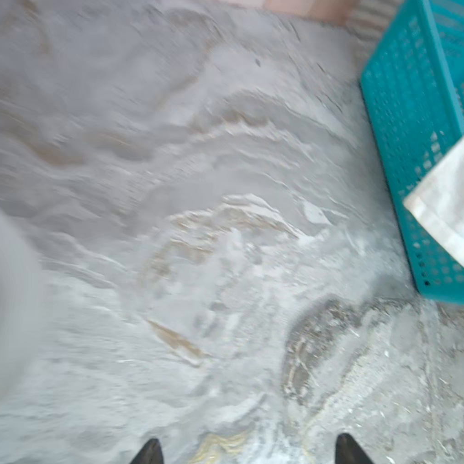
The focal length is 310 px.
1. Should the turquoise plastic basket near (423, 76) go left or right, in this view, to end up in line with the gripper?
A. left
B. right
A
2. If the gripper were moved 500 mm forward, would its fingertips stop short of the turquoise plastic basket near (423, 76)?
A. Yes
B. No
B
